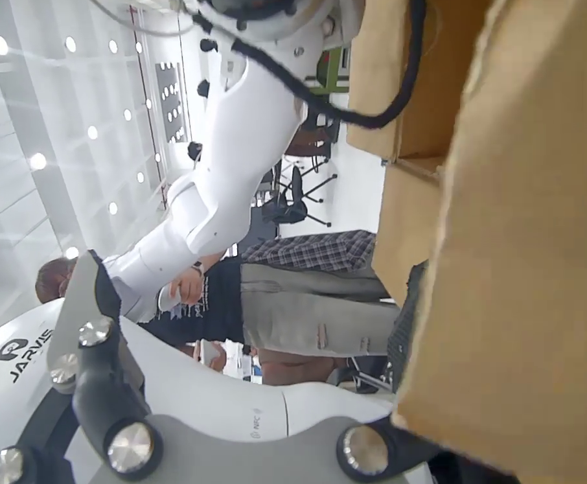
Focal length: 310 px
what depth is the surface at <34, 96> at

405.5 centimetres

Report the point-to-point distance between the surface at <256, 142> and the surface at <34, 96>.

573.5 centimetres

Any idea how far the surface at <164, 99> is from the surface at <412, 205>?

705.5 centimetres

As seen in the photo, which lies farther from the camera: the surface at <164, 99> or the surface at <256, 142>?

the surface at <164, 99>

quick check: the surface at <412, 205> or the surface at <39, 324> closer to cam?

the surface at <412, 205>

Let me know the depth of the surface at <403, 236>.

28.2 centimetres

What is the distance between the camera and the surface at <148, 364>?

38.5 centimetres

